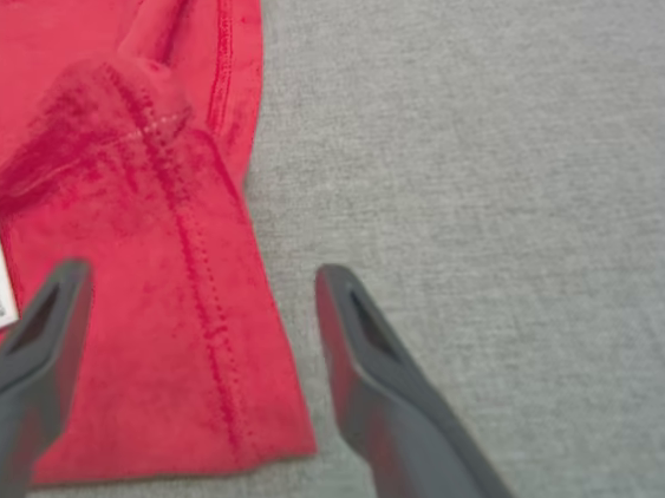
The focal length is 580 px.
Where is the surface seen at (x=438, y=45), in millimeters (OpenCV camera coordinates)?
(36, -72, 213)

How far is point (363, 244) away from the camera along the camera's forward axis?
0.525 ft

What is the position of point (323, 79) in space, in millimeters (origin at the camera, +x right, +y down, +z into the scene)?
(-4, -58, 201)

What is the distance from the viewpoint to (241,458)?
0.124 m

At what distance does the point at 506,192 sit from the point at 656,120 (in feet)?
0.185

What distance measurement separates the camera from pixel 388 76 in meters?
0.202

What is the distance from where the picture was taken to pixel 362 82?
0.200 meters

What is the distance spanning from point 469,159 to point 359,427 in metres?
0.113

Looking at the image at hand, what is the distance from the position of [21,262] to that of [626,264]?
0.152 metres

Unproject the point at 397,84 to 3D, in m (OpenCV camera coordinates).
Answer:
(0.021, -0.055, 0.199)

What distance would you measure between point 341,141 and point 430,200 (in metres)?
0.033

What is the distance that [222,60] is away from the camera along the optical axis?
0.642 feet

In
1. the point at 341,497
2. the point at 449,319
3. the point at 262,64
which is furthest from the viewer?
the point at 262,64

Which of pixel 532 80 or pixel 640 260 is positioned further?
pixel 532 80

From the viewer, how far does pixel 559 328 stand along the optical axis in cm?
15.0

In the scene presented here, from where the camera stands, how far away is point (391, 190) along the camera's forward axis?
0.562 feet

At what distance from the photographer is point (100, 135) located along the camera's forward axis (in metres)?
0.134

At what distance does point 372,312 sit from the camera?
0.095m

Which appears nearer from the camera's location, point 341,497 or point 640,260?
point 341,497

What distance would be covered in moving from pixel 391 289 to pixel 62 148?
0.297 ft

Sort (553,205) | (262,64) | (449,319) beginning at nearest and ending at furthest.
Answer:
(449,319)
(553,205)
(262,64)

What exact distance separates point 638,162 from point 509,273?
2.22 inches

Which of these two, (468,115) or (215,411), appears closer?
(215,411)
